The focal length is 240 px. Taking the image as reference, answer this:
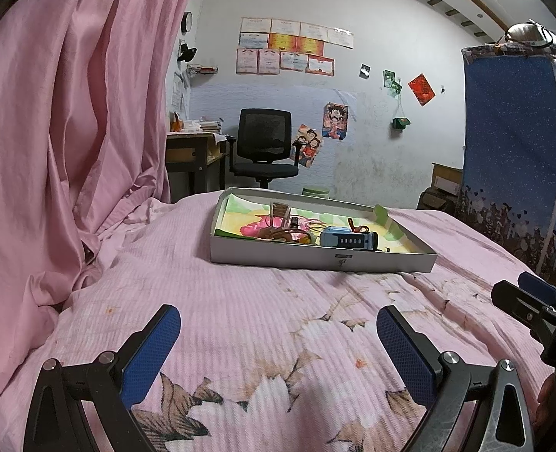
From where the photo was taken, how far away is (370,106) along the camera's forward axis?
83.95 inches

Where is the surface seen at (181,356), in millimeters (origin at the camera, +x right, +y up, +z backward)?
(-62, -83, -127)

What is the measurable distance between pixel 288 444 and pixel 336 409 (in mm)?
35

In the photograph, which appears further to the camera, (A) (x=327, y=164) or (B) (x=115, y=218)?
(A) (x=327, y=164)

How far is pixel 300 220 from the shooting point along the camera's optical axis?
46.1 cm

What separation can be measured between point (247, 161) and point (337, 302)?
1975 millimetres

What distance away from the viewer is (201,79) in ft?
6.082

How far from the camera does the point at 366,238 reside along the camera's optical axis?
11.35 inches

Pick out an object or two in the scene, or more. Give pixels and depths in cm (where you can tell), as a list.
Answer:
- black office chair (262, 144): 196.1 cm
- wooden desk (190, 157): 103.2 cm
- dark strap (351, 225)
- shallow grey cardboard tray (320, 260): 29.2 cm
- blue fabric wardrobe (521, 144)
- pink curtain (51, 144)

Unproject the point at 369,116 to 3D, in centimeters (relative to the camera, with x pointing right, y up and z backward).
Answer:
(95.5, 115.7, -217.2)

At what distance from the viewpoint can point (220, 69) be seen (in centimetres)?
185.0

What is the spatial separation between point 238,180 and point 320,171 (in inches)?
32.11

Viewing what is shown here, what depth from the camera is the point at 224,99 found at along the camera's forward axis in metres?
1.962

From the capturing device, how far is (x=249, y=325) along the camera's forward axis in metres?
0.165

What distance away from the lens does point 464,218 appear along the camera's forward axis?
47.11 inches

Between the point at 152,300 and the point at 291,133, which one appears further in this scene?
the point at 291,133

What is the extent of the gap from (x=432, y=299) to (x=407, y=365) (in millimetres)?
230

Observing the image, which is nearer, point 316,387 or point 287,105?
point 316,387
